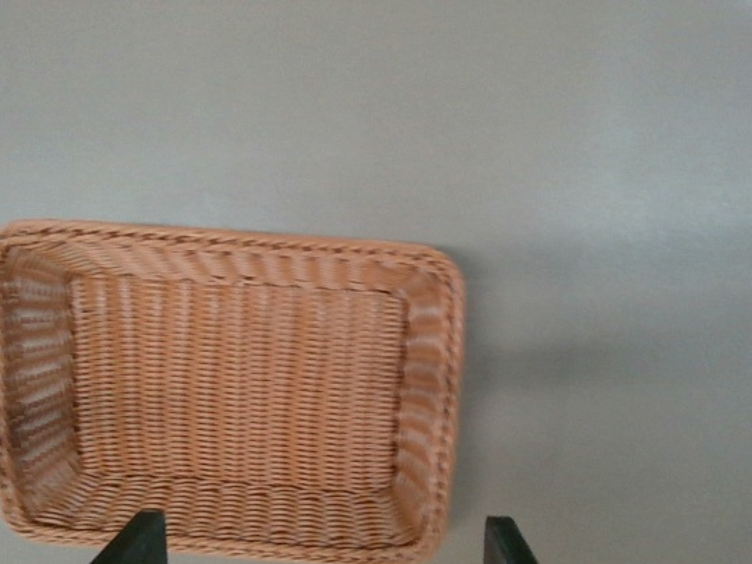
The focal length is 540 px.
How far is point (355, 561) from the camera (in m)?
0.413
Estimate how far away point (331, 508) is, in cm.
44.8
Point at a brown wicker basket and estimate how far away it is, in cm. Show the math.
Pixel: (251, 384)
Edges: (205, 551), (228, 232)
Span in the image = sqrt((228 - 205)^2 + (551 - 232)^2) = 320 px
Real span: about 24.1 cm
Depth = focal length * real span / span in the image = 540 * 24.1 / 320 = 40.7 cm
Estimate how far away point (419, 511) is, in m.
0.422
